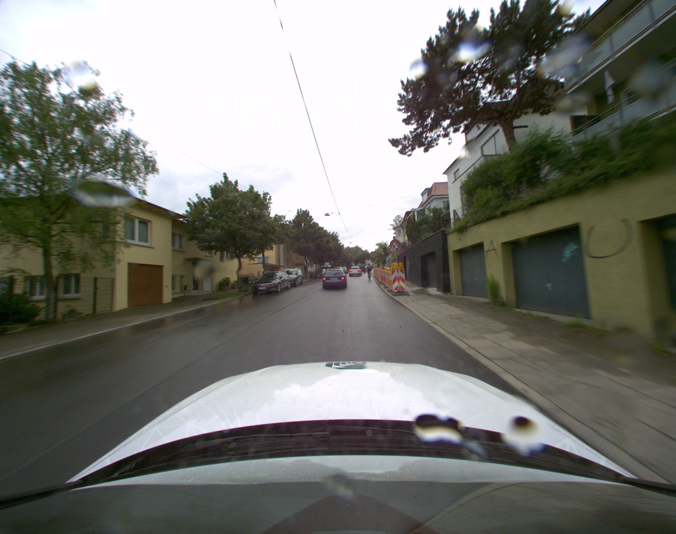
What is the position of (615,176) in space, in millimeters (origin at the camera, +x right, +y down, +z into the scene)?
(4895, -1580, 4543)

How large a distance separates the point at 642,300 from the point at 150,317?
13177mm

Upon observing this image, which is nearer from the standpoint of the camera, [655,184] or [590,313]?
[655,184]

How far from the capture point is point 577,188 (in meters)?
5.30

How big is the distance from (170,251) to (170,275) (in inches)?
58.8

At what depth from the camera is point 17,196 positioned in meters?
9.08

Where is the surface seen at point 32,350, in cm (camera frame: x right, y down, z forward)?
(-688, 186, 562)

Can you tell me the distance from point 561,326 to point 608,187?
9.33ft

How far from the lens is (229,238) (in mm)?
18815

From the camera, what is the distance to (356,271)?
37.8 metres

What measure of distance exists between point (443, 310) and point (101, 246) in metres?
16.1

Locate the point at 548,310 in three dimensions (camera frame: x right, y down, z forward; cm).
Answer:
(556, 119, 681)

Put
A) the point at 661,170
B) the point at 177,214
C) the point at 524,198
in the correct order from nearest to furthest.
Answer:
the point at 661,170 < the point at 524,198 < the point at 177,214

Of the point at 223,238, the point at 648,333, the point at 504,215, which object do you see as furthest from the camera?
the point at 223,238

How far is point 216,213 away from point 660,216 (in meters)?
20.1

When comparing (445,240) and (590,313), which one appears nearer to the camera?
(590,313)

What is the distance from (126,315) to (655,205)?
15.9m

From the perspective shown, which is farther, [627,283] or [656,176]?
[627,283]

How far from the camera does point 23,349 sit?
5.75m

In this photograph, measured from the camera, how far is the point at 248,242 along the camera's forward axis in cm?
1752

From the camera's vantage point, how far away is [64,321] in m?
10.1

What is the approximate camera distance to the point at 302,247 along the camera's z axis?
3703 centimetres

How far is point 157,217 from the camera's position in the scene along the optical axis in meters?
15.3
